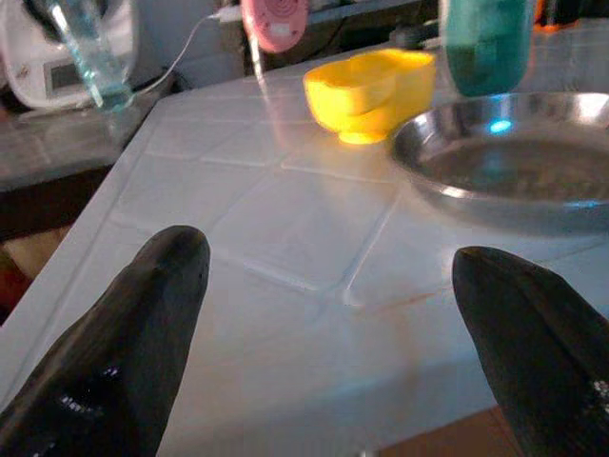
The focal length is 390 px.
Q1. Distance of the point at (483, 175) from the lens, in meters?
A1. Somewhere near 0.245 m.

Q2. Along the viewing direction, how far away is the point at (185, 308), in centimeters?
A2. Somewhere near 8.3 cm.

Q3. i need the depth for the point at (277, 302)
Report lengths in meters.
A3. About 0.182 m.

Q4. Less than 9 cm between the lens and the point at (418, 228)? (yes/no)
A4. No.

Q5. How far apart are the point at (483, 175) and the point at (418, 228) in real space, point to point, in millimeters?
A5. Estimated: 71 mm.

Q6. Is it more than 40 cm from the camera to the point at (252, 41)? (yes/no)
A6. Yes.

